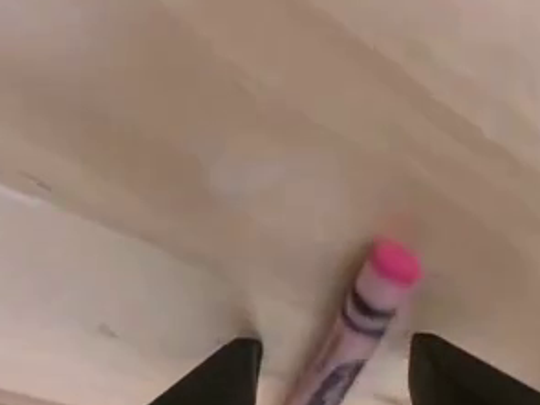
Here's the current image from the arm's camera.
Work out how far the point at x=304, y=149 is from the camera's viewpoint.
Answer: 0.086 m
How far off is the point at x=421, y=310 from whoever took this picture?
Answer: 0.101 m
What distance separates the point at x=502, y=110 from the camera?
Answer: 0.085 m
